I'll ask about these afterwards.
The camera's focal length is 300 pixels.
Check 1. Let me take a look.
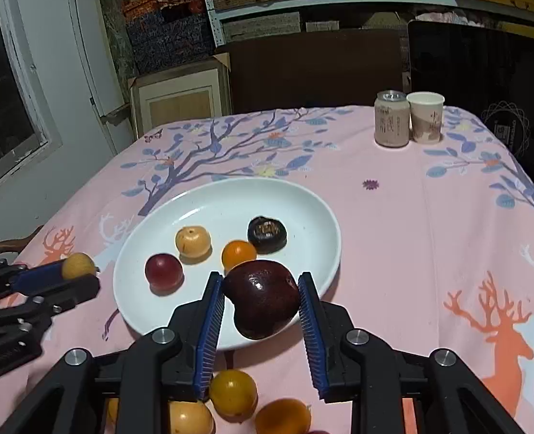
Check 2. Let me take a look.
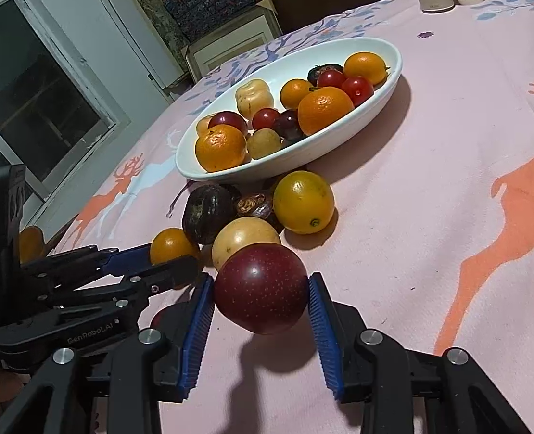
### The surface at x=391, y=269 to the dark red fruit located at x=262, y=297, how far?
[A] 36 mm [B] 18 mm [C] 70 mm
C

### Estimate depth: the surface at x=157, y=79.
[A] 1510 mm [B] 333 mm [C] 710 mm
A

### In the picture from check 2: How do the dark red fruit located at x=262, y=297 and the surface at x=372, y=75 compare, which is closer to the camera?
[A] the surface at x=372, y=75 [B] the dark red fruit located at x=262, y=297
B

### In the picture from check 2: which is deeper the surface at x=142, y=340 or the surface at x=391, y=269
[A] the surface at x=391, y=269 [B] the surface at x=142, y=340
A

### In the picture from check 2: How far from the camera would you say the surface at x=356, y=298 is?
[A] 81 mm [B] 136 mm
B

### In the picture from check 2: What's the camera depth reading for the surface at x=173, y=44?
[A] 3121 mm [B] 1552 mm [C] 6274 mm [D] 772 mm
B

